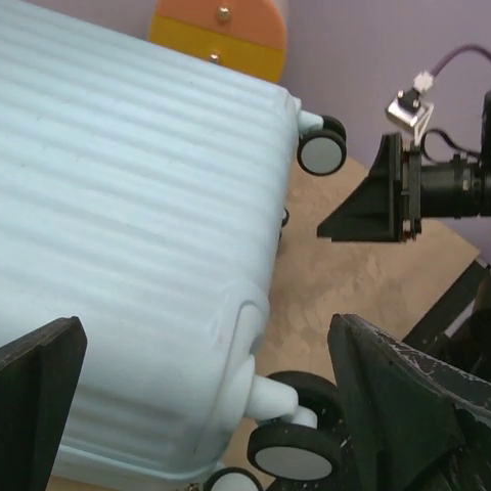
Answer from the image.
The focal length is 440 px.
1. Is the luggage at pixel column 27, row 174 to your left, gripper-wise? Answer yes or no.
yes
2. Looking down the gripper's axis, how far ahead of the tips is the luggage at pixel column 27, row 174 (centimeters)?
15.2
